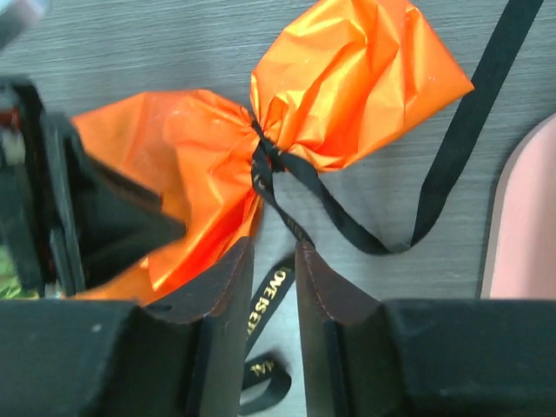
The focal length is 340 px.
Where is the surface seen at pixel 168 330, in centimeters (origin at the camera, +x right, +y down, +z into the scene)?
(-1.5, 1.6, 4.5)

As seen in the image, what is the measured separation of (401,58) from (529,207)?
15.3 cm

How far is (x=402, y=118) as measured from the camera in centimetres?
23.0

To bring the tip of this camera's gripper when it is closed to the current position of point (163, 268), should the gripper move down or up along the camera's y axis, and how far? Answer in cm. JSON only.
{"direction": "down", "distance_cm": 2.6}

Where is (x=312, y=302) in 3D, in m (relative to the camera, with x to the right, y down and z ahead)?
(0.008, 0.023, 0.084)

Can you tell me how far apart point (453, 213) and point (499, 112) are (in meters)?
0.092

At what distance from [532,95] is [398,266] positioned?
18.1cm

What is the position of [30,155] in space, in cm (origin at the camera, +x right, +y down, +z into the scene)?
(-11.1, -2.4, 15.0)

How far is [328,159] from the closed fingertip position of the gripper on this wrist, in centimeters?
11.9

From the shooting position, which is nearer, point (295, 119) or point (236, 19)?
point (295, 119)

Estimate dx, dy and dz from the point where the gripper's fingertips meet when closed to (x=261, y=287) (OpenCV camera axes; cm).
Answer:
(-1.4, 5.5, 16.4)

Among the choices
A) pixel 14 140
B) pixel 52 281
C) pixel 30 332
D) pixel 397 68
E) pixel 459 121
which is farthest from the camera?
pixel 459 121

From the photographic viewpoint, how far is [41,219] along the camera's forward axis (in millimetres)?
161

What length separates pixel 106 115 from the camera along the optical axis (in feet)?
0.917

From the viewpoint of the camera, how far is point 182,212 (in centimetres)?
25.5

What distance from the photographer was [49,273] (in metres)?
0.173

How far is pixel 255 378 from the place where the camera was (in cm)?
31.4

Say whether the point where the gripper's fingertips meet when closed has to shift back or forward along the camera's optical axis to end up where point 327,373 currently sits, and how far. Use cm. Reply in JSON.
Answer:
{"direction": "back", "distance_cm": 8.9}

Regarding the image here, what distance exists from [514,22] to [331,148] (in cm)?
19.0

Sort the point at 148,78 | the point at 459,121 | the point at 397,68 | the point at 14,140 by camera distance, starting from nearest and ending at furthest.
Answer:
the point at 14,140 < the point at 397,68 < the point at 459,121 < the point at 148,78

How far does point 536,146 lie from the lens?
0.255 metres

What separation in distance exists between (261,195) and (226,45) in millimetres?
150

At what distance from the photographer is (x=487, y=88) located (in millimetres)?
283

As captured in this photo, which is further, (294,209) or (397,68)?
(294,209)

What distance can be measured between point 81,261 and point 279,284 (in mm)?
170

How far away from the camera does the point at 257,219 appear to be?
29.8 cm
